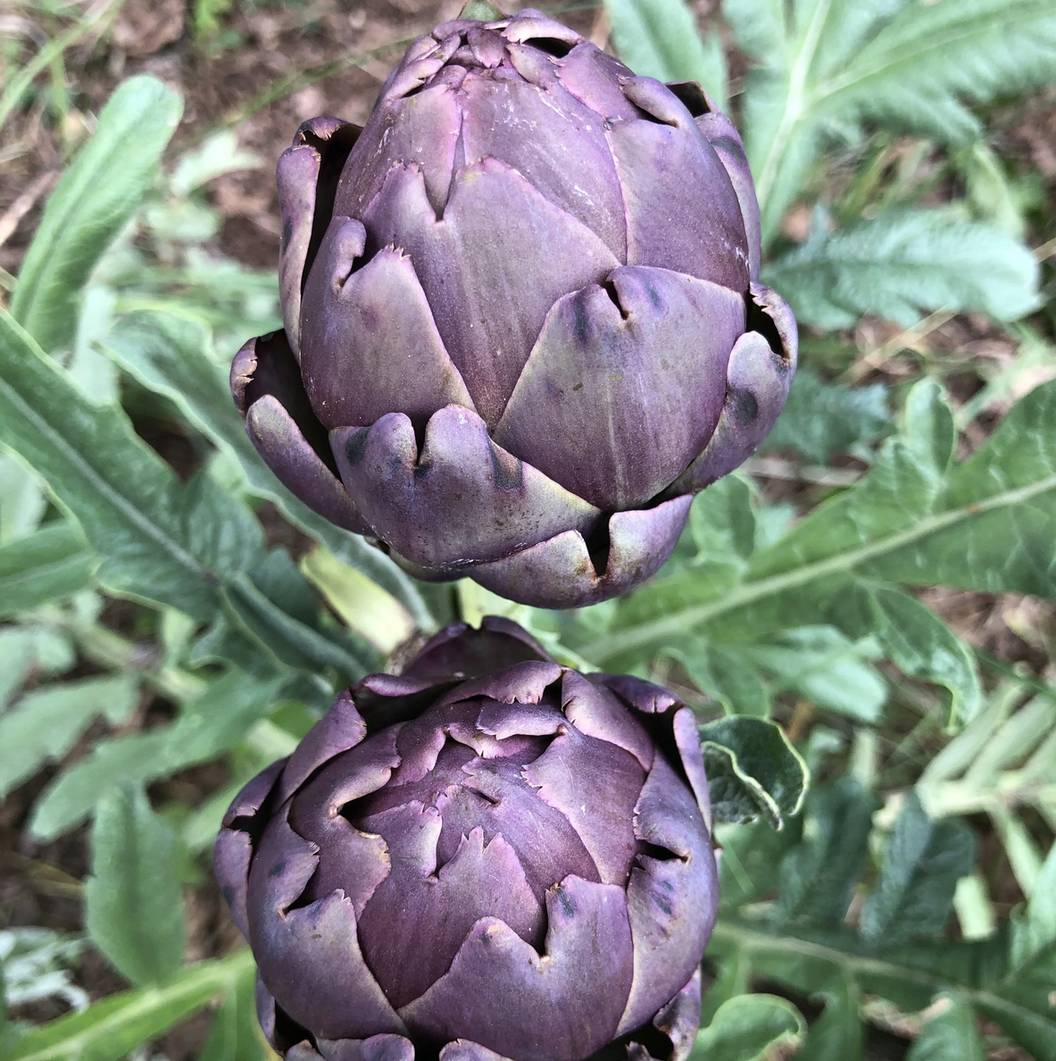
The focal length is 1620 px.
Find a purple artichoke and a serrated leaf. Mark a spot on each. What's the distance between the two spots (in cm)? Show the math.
Purple artichoke: pixel (519, 314), depth ≈ 25.6 cm
Serrated leaf: pixel (226, 429), depth ≈ 33.2 cm
Gap in the image plane ≈ 6.2 cm
Depth gap = 33.2 - 25.6 = 7.6 cm
Straight-line distance = sqrt(gap in the image plane^2 + depth gap^2) = sqrt(6.2^2 + 7.6^2) = 9.8 cm
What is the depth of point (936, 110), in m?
0.389
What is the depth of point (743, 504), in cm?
36.2
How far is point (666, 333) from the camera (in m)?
0.257
